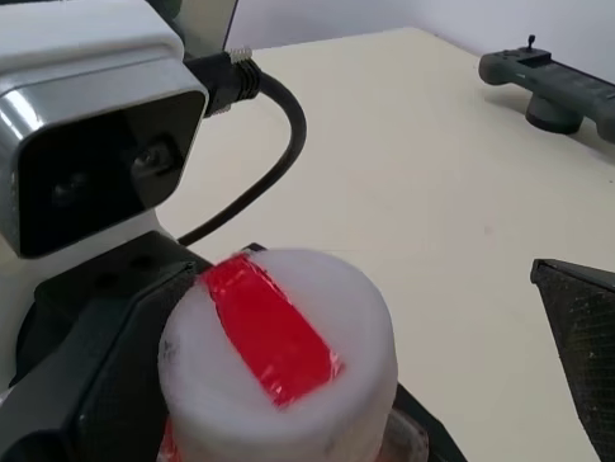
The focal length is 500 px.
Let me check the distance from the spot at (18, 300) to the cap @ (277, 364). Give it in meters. Just about 0.08 m.
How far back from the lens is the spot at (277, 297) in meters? Maybe 0.09 m.
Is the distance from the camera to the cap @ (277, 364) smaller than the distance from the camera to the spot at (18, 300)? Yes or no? yes
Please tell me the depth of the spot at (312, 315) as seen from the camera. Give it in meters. The depth is 0.09 m.
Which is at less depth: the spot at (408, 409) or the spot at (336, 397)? That would be the spot at (336, 397).
